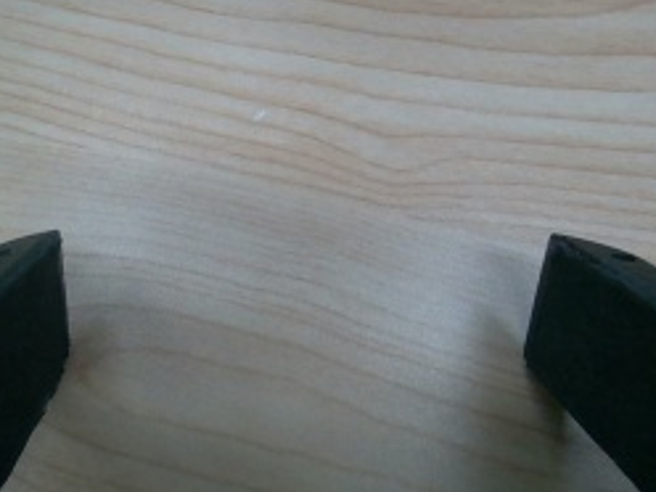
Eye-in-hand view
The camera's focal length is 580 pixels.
Q1. Tell me if the spot at pixel (485, 435) is nearer to the camera than 7 cm.
A1. nope

Q2. Range to the spot at pixel (93, 75) (centimetres)?
A2. 12.5 cm

Q3. The spot at pixel (205, 456) and the spot at pixel (191, 38): which one is nearer to the camera?
A3. the spot at pixel (205, 456)

Q4. Distance of the spot at pixel (622, 107) from camera < 7 cm?
A4. nope

Q5. Tell me: the spot at pixel (548, 421) or the spot at pixel (604, 382), which is nearer the camera?
A5. the spot at pixel (604, 382)

Q6. How much is the distance from the spot at pixel (548, 421) to the spot at pixel (93, 75) (centimetres)?
A6. 11.6 cm

